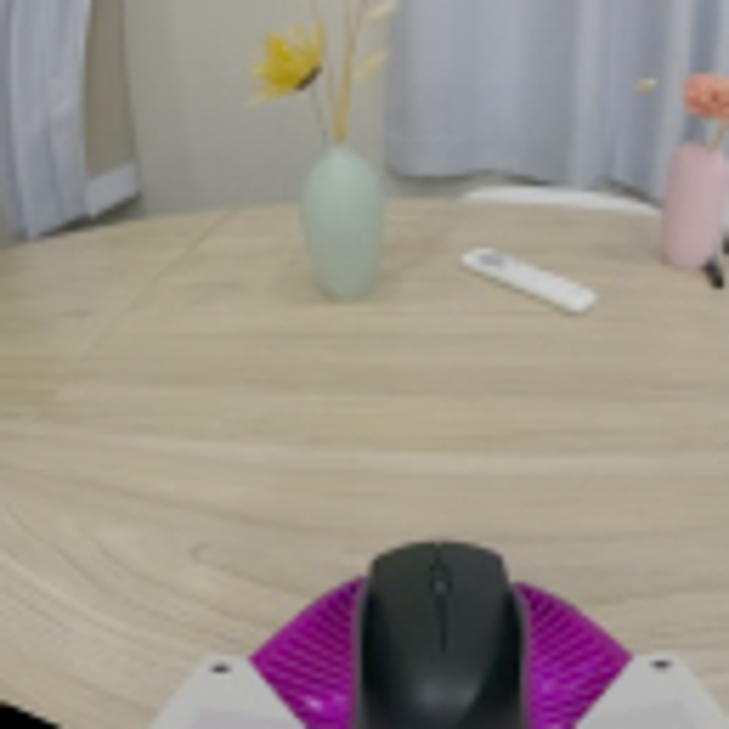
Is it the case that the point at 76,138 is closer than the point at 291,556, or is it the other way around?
the point at 291,556

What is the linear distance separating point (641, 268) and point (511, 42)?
66.3 centimetres

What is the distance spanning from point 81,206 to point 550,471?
115.1 centimetres

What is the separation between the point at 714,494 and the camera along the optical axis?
22.7cm

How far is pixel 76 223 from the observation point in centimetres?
111.4

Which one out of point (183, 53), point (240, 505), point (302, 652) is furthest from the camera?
point (183, 53)

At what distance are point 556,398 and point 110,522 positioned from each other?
298 millimetres

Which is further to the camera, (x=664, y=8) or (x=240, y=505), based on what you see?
(x=664, y=8)

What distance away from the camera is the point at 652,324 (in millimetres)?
381

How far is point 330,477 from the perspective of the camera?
0.902ft

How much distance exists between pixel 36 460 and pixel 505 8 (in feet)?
3.468

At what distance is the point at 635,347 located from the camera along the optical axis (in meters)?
0.354

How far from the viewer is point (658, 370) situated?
328mm

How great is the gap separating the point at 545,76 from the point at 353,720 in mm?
1084

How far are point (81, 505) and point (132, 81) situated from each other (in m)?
1.140

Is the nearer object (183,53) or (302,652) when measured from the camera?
(302,652)

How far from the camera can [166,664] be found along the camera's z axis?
0.185m

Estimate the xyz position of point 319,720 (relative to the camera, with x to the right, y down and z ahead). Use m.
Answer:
(-0.012, 0.068, 0.078)

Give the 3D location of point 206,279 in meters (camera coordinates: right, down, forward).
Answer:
(-0.176, -0.094, 0.522)

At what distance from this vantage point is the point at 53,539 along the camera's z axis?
24.6 centimetres

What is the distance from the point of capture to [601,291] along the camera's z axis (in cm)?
43.8

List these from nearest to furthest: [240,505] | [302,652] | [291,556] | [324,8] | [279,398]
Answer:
[302,652]
[291,556]
[240,505]
[279,398]
[324,8]

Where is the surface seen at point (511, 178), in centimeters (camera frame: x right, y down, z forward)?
(32.4, -43.8, 105.4)
